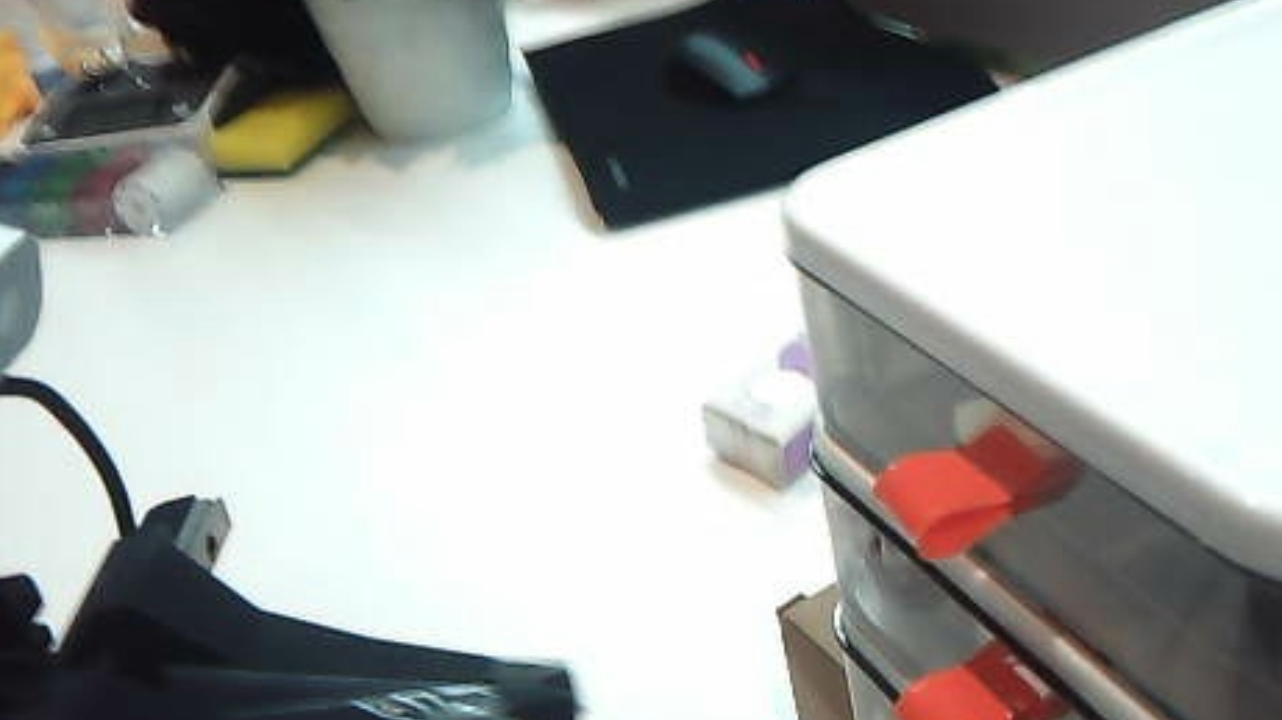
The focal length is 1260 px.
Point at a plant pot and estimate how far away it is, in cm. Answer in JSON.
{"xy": [418, 40], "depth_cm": 93.4}
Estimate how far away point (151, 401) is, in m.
0.720
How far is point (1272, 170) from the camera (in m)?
0.219
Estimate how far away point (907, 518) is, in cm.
20.0
